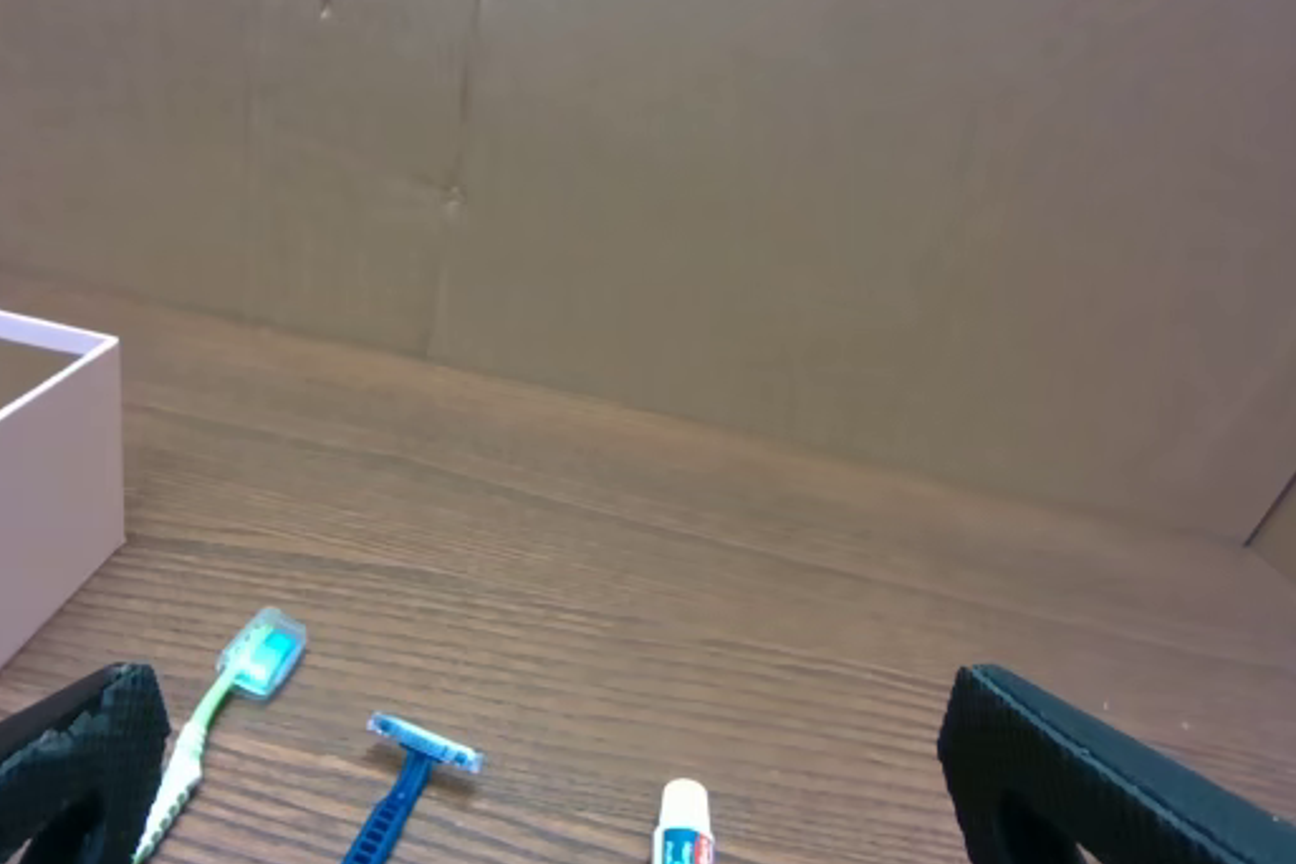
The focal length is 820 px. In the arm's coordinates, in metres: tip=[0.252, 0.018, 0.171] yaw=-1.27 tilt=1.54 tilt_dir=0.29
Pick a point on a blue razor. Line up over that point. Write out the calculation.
Blue razor: pixel (402, 784)
Going straight down, the gripper lands: below the image
Offset right in the image ≈ -0.013 m
Offset up in the image ≈ 0.131 m
Image right, in the arm's axes = (cos(yaw), sin(yaw)) = (cos(-1.27), sin(-1.27)) = (0.296, -0.955)
Image up, in the arm's axes = (-sin(yaw), cos(yaw)) = (0.955, 0.296)
Move = offset right × image right + offset up × image up = -0.013 × (0.296, -0.955) + 0.131 × (0.955, 0.296) = (0.121, 0.051) m
Goal = tip + move = (0.252, 0.018) + (0.121, 0.051) = (0.373, 0.069) m
Length of the move = √(0.121² + 0.051²) = 0.131 m
Lined up before moving (within 0.02 m)? 0.131 ≥ 0.02, so no
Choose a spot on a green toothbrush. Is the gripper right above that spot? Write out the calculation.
Green toothbrush: pixel (221, 696)
Going straight down, the gripper lands: below the image
Offset right in the image ≈ -0.086 m
Offset up in the image ≈ 0.156 m
Image right, in the arm's axes = (cos(yaw), sin(yaw)) = (cos(-1.27), sin(-1.27)) = (0.296, -0.955)
Image up, in the arm's axes = (-sin(yaw), cos(yaw)) = (0.955, 0.296)
Move = offset right × image right + offset up × image up = -0.086 × (0.296, -0.955) + 0.156 × (0.955, 0.296) = (0.124, 0.128) m
Goal = tip + move = (0.252, 0.018) + (0.124, 0.128) = (0.376, 0.146) m
Length of the move = √(0.124² + 0.128²) = 0.178 m
Lined up (within 0.02 m)? 0.178 ≥ 0.02, so no
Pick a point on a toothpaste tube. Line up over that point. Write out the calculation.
Toothpaste tube: pixel (683, 832)
Going straight down, the gripper lands: below the image
Offset right in the image ≈ 0.083 m
Offset up in the image ≈ 0.117 m
Image right, in the arm's axes = (cos(yaw), sin(yaw)) = (cos(-1.27), sin(-1.27)) = (0.296, -0.955)
Image up, in the arm's axes = (-sin(yaw), cos(yaw)) = (0.955, 0.296)
Move = offset right × image right + offset up × image up = 0.083 × (0.296, -0.955) + 0.117 × (0.955, 0.296) = (0.136, -0.045) m
Goal = tip + move = (0.252, 0.018) + (0.136, -0.045) = (0.388, -0.027) m
Length of the move = √(0.136² + (-0.045)²) = 0.143 m
Lined up before moving (within 0.02 m)? 0.143 ≥ 0.02, so no
